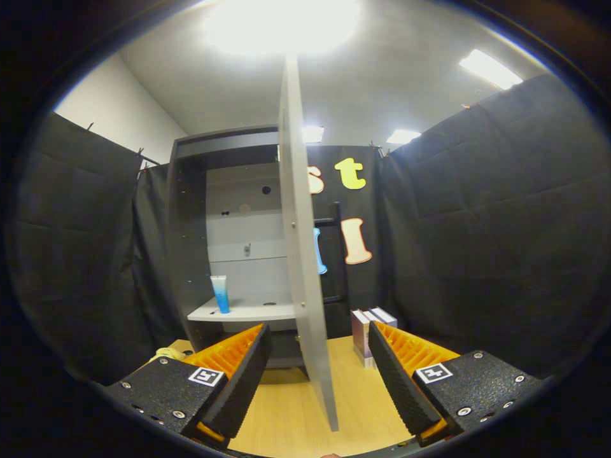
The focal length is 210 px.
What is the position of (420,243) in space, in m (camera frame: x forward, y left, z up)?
(1.020, -0.628, -0.090)

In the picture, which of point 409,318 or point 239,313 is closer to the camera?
point 239,313

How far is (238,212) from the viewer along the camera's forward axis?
0.816 metres

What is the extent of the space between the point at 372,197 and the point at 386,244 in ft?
1.206

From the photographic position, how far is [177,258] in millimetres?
536

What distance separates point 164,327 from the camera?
0.884 meters

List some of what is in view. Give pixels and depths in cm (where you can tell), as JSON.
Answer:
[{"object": "desk", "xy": [291, 413]}, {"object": "cabinet door", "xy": [301, 254]}, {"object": "shelf", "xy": [247, 312], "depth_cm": 55.0}]

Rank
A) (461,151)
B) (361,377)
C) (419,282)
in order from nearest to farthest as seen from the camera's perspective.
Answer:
(361,377), (461,151), (419,282)

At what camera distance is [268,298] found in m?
0.688

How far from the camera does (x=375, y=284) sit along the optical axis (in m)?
1.182

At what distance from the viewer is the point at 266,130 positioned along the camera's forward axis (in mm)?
595

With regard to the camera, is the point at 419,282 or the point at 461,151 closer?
the point at 461,151

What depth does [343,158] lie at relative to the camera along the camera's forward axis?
1.385 meters

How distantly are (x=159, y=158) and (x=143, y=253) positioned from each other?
1.164 metres

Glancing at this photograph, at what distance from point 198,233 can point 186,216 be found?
11.5 centimetres

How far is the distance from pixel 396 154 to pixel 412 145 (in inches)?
6.50

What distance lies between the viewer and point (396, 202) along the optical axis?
4.015ft

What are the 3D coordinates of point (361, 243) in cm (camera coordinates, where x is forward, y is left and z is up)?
(123.6, -33.8, -10.3)
